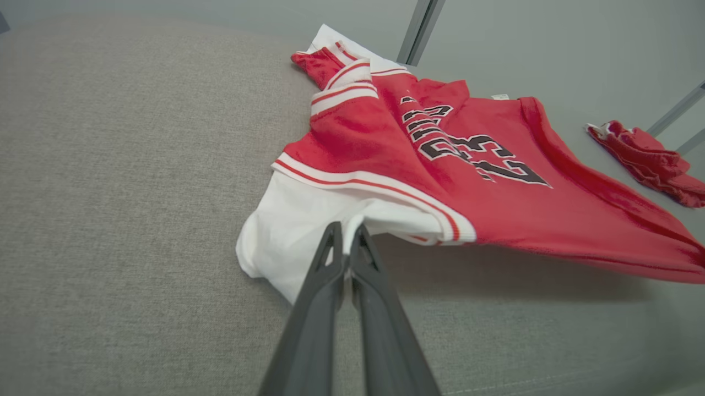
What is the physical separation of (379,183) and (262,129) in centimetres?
14.0

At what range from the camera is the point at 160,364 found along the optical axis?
136 mm

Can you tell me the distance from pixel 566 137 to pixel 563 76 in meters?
0.592

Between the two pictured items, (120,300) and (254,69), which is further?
(254,69)

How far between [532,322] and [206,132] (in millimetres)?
302

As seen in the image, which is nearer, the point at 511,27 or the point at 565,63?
the point at 511,27

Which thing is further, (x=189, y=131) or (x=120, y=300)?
(x=189, y=131)

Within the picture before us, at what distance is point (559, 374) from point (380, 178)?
7.48 inches

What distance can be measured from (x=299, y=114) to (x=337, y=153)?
0.089 meters

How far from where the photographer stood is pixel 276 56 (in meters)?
0.343

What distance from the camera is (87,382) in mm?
124

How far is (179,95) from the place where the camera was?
0.245 metres

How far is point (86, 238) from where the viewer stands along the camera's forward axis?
0.157 meters

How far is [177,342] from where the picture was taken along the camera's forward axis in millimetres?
143

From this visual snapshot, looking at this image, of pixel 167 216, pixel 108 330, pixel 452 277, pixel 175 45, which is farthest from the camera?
pixel 175 45

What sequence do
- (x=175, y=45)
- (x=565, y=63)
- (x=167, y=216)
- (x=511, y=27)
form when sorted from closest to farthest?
(x=167, y=216) < (x=175, y=45) < (x=511, y=27) < (x=565, y=63)

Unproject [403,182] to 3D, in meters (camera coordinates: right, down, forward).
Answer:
(0.029, -0.016, 0.155)

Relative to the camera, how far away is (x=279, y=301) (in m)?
0.167

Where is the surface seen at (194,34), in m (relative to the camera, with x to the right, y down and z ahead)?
(-0.206, -0.232, 0.342)

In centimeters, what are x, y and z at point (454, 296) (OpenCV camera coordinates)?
(7.5, 6.3, 19.9)

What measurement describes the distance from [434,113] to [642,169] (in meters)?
0.358

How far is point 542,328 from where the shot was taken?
7.92 inches

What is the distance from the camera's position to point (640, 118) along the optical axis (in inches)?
36.55
